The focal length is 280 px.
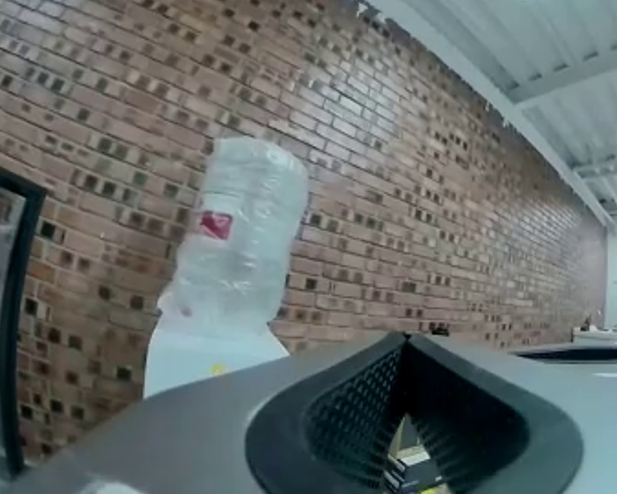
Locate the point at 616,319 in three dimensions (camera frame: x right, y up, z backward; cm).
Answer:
(442.3, -135.1, -247.4)

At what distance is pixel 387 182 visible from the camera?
1183 mm

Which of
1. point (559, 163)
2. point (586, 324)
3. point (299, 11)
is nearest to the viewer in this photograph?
point (299, 11)

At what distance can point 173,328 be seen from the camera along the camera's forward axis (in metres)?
0.593

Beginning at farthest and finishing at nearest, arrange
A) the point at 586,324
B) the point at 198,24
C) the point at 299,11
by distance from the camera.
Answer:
the point at 586,324, the point at 299,11, the point at 198,24

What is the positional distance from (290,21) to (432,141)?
924 millimetres

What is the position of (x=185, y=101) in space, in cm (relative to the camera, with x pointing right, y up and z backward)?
(-44.1, 46.9, -88.2)

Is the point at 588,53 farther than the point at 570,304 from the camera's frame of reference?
No

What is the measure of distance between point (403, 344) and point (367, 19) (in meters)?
1.598

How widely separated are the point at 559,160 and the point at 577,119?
19.25 inches

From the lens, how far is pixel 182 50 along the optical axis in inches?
33.77

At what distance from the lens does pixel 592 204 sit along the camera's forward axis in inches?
94.79

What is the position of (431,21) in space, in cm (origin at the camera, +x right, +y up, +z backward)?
(75.6, 160.1, -141.8)

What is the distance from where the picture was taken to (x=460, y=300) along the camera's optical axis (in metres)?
1.364

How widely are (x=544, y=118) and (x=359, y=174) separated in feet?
7.907

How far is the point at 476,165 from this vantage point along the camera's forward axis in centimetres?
143.9

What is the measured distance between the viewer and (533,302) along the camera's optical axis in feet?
5.637

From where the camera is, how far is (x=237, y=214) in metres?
0.599

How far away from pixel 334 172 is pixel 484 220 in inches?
41.34

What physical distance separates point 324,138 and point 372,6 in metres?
0.882

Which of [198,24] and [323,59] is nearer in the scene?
[198,24]

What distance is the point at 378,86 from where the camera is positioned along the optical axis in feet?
3.802

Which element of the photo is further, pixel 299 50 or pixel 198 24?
pixel 299 50
